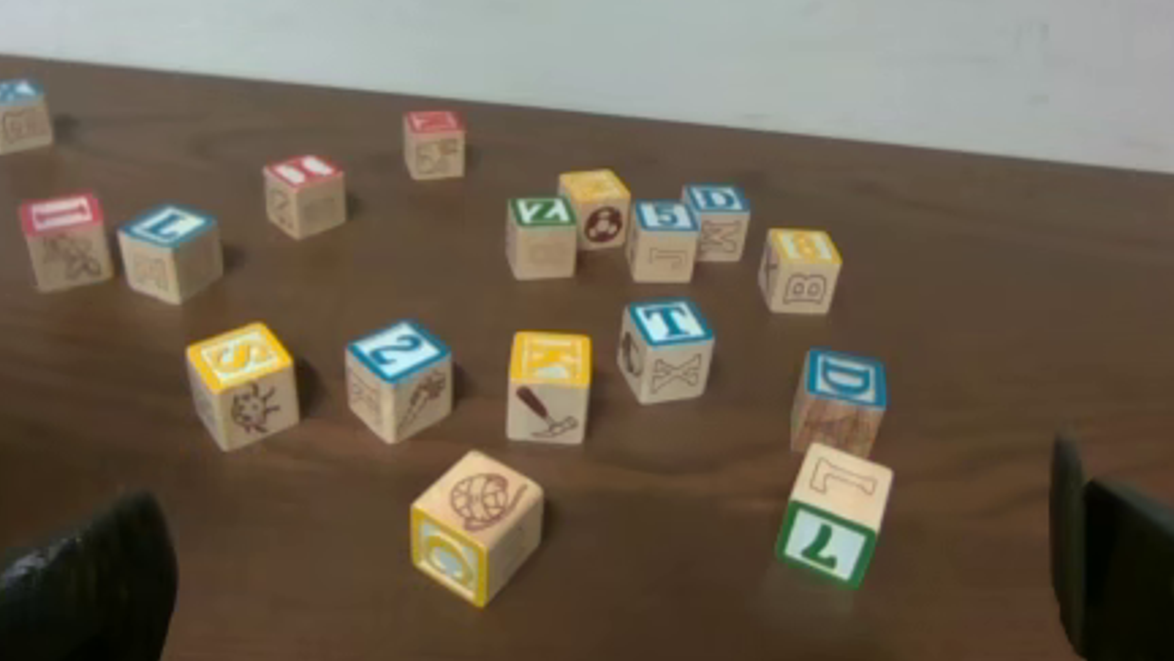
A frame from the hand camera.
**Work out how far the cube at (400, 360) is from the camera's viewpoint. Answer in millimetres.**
325 millimetres.

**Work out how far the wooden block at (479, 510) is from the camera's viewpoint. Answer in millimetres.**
271 millimetres.

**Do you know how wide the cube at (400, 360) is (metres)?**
0.041 metres.

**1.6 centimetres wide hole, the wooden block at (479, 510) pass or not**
No.

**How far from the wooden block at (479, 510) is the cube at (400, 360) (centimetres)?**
7.6 centimetres.

